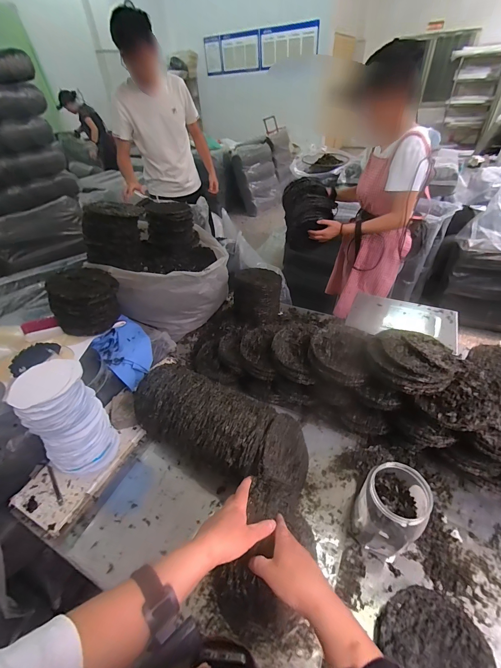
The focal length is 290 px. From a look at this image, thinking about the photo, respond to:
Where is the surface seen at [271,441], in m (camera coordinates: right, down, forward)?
(0.048, 0.253, 0.689)

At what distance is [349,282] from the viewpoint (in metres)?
1.408

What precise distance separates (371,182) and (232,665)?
1.425 meters

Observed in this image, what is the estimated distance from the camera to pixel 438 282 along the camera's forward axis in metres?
2.070

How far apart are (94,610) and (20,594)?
36.81 inches

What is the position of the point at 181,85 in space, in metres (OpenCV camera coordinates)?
(-0.379, -1.361, 1.603)

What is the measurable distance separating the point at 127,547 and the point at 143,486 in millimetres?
132

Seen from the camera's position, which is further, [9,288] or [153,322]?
[9,288]

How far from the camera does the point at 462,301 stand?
1968 millimetres

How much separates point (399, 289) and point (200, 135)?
5.283ft

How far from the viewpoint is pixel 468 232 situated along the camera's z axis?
1.859 meters

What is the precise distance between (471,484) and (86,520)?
0.986 meters

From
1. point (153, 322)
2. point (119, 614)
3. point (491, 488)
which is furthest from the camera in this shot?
point (153, 322)

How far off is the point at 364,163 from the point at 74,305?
1.360m

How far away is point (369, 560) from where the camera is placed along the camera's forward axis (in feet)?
2.149

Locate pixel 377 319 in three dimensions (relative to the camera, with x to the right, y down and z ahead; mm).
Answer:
(440, -49, 1014)

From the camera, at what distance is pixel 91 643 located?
0.949 ft

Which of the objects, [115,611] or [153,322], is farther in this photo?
[153,322]

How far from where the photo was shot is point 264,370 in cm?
89.5

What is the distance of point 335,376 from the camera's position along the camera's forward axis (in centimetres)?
74.5

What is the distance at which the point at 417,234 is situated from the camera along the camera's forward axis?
125.9cm

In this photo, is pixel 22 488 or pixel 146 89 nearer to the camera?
pixel 22 488

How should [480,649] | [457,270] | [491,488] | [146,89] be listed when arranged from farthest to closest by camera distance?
1. [457,270]
2. [146,89]
3. [491,488]
4. [480,649]
